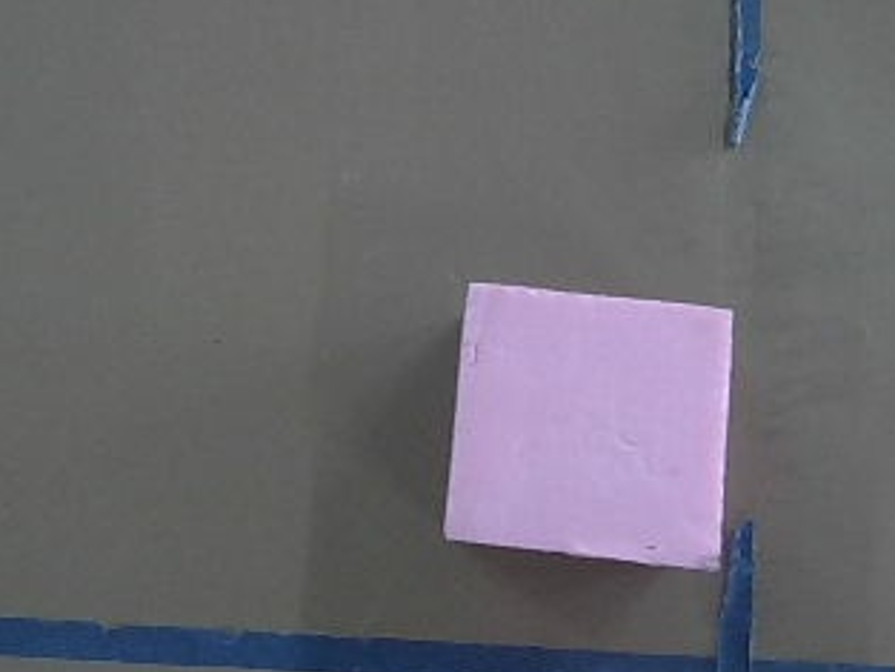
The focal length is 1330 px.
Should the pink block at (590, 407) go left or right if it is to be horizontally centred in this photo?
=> left
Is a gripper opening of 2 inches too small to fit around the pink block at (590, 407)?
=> Yes.
